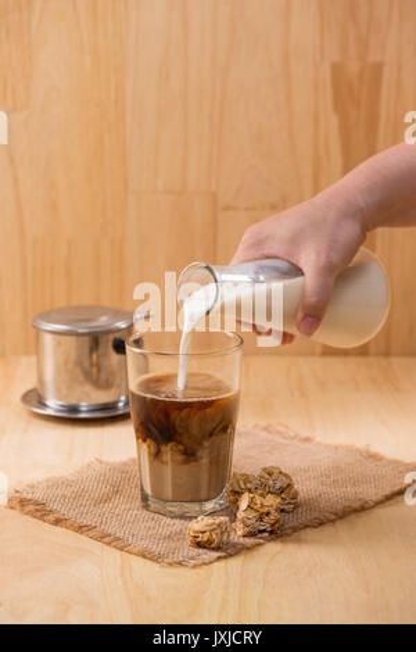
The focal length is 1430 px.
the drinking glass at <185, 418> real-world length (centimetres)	12
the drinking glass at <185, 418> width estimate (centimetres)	7
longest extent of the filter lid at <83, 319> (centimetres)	8
